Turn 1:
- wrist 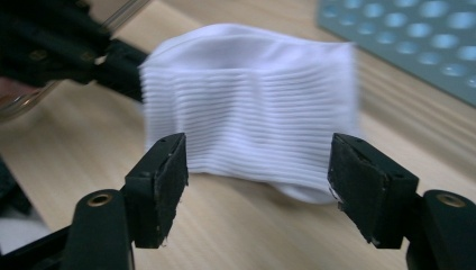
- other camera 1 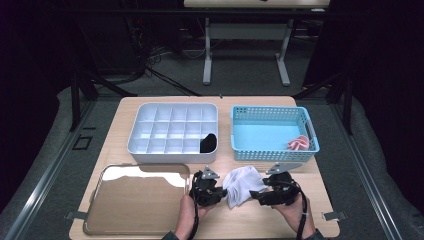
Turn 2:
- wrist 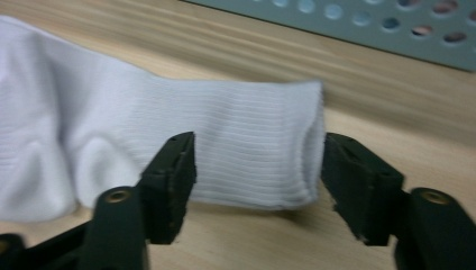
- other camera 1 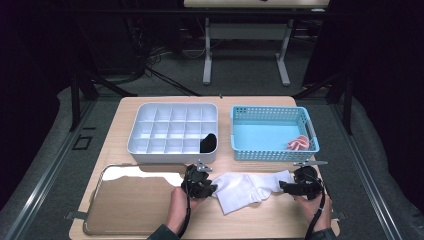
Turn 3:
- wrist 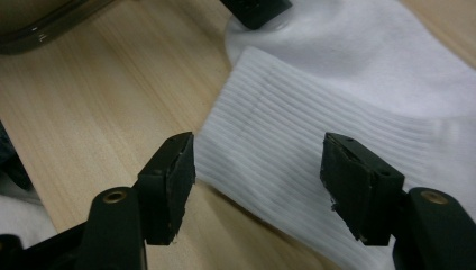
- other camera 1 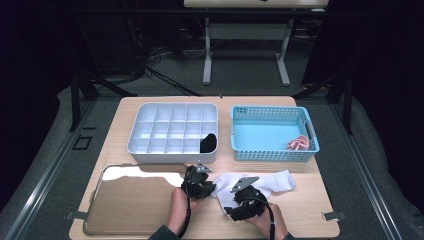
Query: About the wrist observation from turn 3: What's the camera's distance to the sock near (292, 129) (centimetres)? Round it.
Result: 13
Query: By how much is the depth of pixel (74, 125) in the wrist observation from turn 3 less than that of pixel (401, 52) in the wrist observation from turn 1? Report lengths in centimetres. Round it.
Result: 3
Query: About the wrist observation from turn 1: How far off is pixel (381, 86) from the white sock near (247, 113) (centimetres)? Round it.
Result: 10
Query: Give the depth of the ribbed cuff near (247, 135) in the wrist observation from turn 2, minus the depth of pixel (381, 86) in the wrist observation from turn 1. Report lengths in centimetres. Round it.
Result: -6
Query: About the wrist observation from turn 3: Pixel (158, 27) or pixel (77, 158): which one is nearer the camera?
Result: pixel (77, 158)
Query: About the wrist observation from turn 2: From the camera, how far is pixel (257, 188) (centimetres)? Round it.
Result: 13
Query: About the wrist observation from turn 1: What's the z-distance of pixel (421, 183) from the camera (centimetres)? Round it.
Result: 15
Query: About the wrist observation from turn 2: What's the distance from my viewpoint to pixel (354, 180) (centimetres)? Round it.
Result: 8
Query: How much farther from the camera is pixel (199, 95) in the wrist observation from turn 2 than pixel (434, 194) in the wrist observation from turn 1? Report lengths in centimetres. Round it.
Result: 8
